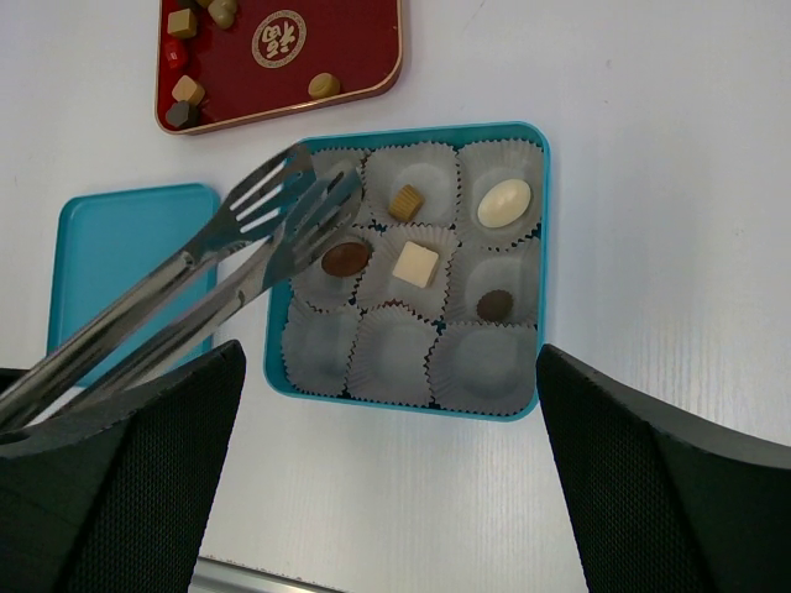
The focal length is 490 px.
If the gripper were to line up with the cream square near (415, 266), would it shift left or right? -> right
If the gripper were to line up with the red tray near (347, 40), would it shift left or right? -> left
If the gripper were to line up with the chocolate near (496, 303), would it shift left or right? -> right
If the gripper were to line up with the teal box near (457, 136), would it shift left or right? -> right
